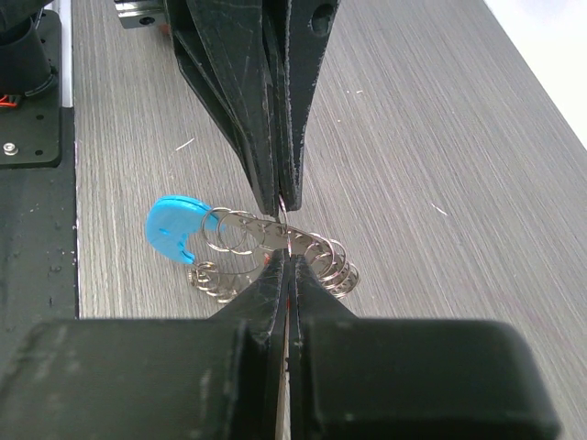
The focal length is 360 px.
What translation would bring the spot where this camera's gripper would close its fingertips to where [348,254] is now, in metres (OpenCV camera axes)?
(0.057, 0.017, 0.209)

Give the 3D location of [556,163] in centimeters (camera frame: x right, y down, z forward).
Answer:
(37.9, -8.1, 51.5)

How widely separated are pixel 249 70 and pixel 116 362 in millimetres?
96

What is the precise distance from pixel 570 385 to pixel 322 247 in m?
0.36

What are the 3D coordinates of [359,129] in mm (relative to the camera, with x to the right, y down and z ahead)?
(80, -110, 440)

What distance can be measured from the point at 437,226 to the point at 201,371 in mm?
409

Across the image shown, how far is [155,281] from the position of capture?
0.977 feet

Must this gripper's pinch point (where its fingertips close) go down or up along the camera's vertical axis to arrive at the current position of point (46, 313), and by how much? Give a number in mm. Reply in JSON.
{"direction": "down", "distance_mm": 52}

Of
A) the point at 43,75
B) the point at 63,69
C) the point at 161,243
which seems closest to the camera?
the point at 161,243

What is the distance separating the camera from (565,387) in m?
0.35

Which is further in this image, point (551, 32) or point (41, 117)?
point (551, 32)

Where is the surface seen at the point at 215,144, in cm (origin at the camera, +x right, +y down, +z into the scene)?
(-8.3, -7.8, 37.4)

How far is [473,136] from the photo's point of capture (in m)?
0.49

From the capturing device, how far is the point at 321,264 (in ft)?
0.57

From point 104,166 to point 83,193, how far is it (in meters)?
0.03

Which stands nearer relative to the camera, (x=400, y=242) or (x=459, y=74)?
(x=400, y=242)

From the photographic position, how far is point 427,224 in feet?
1.32

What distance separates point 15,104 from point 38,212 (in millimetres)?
108

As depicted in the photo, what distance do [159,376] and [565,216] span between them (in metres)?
0.57

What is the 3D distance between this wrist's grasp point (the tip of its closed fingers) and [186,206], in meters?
0.07

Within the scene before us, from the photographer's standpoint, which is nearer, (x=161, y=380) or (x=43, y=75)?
(x=161, y=380)

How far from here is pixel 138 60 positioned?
397 millimetres

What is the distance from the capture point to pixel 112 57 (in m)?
0.39

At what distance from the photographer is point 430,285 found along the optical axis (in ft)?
1.20

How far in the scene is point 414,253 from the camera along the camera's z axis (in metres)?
0.38

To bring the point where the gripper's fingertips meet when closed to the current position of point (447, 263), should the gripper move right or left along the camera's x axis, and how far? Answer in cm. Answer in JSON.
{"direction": "right", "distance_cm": 16.6}

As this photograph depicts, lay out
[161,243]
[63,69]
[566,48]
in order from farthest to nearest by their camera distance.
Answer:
[566,48]
[63,69]
[161,243]
